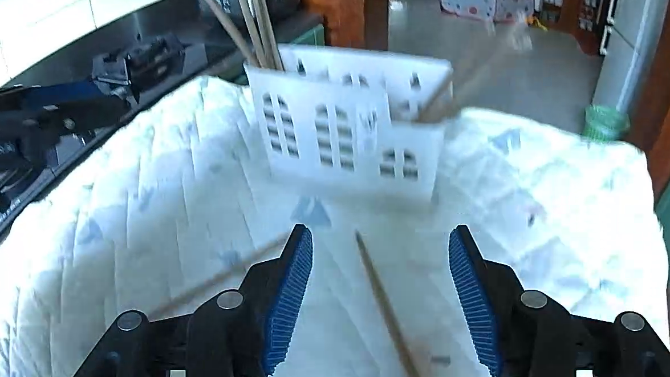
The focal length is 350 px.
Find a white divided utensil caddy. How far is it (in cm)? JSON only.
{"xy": [336, 116], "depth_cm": 31.1}
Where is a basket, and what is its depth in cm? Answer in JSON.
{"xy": [605, 124], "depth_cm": 157.2}
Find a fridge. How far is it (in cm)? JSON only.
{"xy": [636, 5], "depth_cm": 138.5}
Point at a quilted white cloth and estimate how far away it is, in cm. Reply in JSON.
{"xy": [180, 196], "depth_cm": 37.2}
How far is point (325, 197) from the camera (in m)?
0.376
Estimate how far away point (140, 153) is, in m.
0.434
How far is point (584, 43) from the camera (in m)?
3.277
